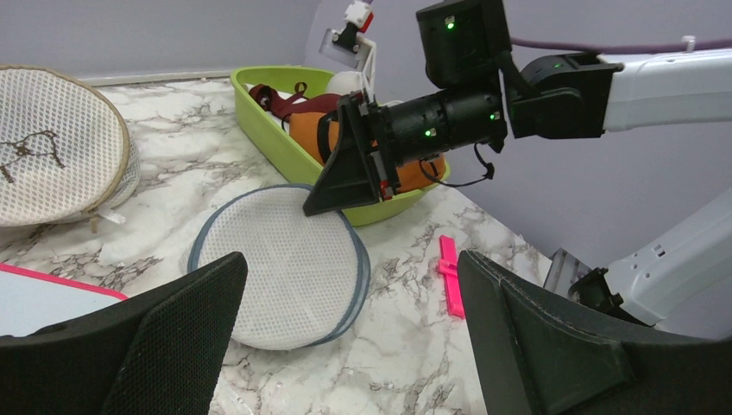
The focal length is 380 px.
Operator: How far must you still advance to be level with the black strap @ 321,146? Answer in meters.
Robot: Close to 0.324 meters.
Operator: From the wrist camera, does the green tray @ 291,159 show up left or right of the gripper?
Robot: Left, that's it.
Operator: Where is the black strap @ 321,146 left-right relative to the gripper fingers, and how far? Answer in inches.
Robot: 2.2 inches left to line up with the black strap @ 321,146.
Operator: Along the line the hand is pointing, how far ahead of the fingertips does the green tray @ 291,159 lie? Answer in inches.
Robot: 12.5 inches from the fingertips.
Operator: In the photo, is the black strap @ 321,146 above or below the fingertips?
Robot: In the photo, the black strap @ 321,146 is above the fingertips.
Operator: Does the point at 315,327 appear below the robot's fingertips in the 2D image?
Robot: Yes.
